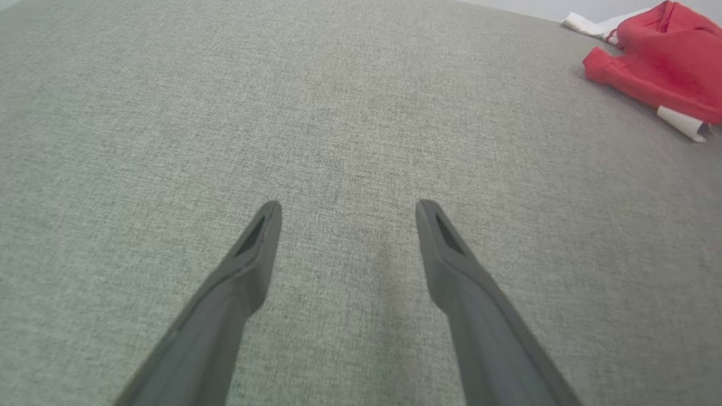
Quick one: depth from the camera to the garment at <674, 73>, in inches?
8.8

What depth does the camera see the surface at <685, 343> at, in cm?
13.8

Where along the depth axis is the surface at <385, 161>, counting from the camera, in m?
0.167

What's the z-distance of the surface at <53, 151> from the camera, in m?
0.144

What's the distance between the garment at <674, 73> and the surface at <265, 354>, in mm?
304

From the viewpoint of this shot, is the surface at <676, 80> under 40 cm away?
Yes

